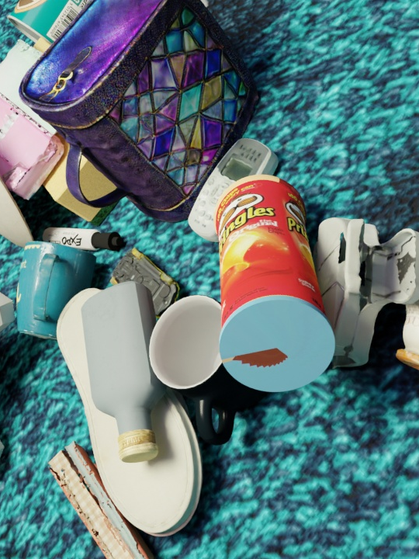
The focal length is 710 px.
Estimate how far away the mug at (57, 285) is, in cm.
80.7
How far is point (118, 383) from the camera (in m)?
0.636
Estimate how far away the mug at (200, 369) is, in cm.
63.3
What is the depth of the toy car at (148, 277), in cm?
77.1
